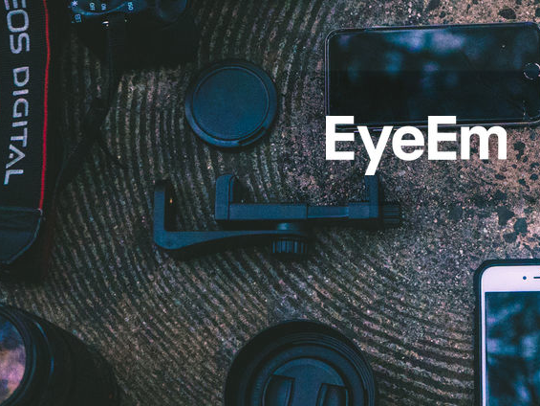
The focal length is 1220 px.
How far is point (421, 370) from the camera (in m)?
0.76
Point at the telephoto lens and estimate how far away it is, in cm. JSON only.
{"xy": [13, 378], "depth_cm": 68.9}
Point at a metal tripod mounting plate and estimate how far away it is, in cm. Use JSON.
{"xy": [266, 220], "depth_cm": 74.6}
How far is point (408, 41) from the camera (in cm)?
77.2
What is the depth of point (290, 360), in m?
0.74
